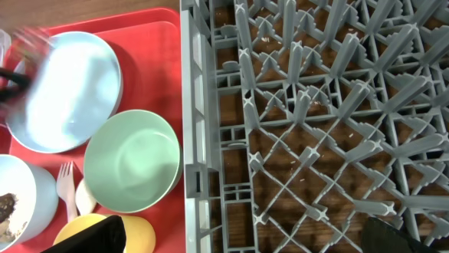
Operator: To center the gripper on the white spoon, go left or right?
Robot: left
Operator: To center the gripper on the plate at pixel column 70, row 103, go left or right?
Robot: left
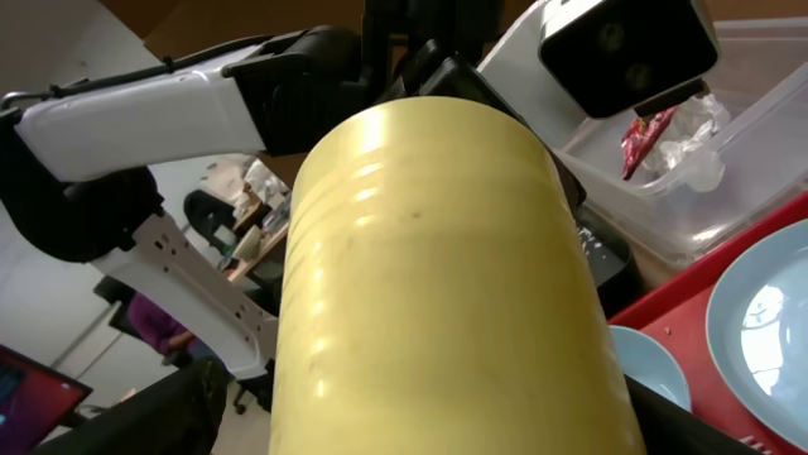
Operator: To center the gripper on the plate at pixel column 759, row 298, go left or right?
Robot: right
